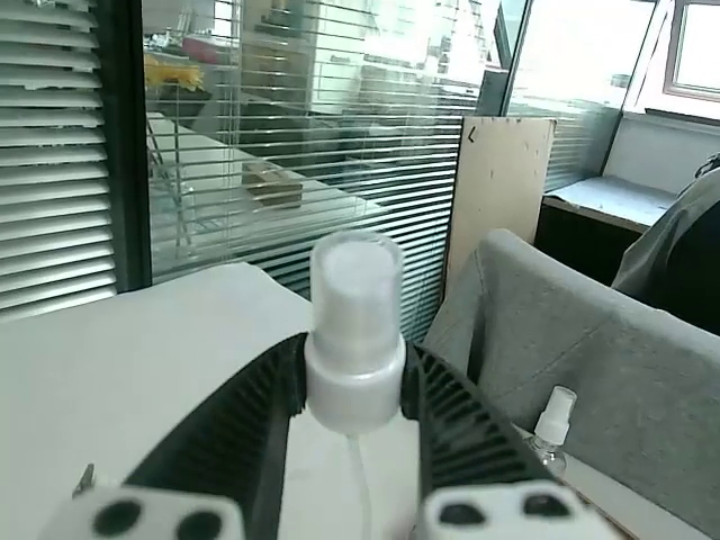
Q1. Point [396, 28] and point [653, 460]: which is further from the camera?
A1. point [396, 28]

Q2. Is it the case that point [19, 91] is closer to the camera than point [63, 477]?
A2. no

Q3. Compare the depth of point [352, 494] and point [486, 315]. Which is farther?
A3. point [486, 315]

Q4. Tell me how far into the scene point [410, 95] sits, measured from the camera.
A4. 1111 mm

